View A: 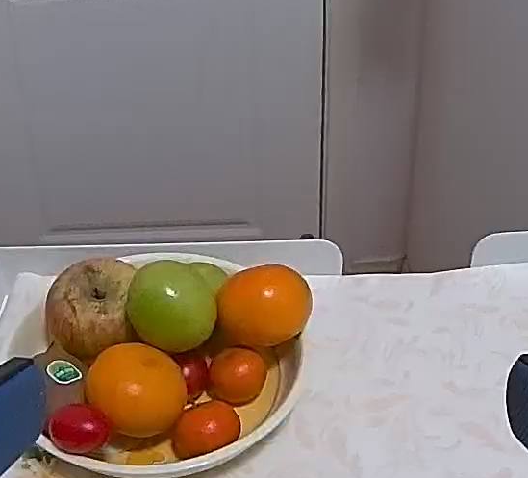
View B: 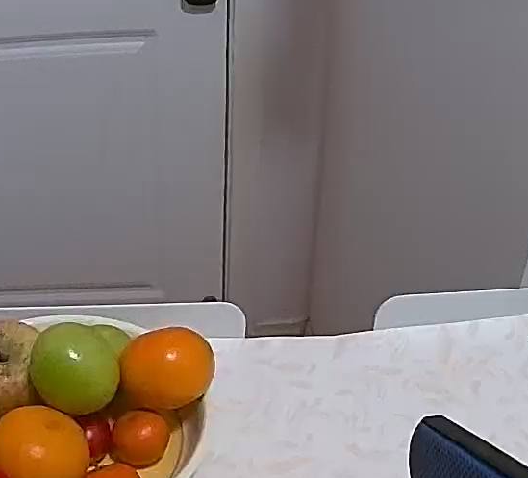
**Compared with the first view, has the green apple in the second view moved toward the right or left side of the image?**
left

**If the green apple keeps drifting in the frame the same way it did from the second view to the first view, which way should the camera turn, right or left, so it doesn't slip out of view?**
right

